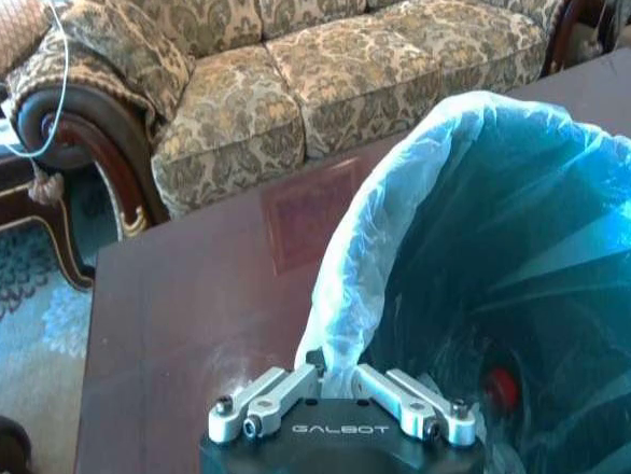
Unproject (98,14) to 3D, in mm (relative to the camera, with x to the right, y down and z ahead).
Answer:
(-681, -523, 1090)

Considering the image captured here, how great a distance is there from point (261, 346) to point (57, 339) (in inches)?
44.61

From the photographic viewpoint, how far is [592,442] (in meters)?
0.27

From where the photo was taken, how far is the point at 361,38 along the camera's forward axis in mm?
1482

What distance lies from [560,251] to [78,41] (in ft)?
4.34

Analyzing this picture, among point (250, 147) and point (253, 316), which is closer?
point (253, 316)

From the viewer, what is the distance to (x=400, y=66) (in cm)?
131.1

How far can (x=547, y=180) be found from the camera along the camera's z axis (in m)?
0.27

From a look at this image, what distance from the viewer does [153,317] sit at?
2.178 feet

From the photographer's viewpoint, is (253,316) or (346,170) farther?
(346,170)

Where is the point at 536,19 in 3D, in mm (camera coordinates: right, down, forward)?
(922, -678, 1469)

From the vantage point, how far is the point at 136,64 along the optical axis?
3.782 feet

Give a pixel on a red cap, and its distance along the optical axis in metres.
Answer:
[500,386], 0.324 metres

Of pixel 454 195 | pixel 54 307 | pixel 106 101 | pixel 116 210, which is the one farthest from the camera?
pixel 54 307

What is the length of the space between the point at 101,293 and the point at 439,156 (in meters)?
0.72

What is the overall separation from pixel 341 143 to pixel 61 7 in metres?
0.95

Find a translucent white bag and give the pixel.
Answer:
(415, 227)

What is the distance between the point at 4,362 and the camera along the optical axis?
1266 mm

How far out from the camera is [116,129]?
1089 mm
